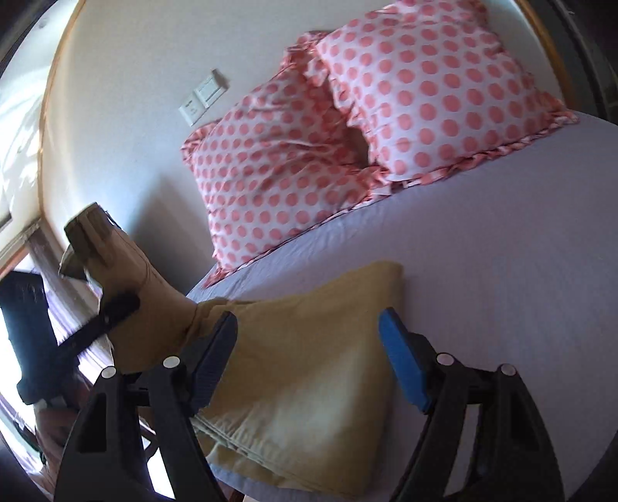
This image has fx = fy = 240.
Find a bed and give the pixel.
[502, 294]

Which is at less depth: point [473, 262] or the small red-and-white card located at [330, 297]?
The camera can't see the small red-and-white card from here.

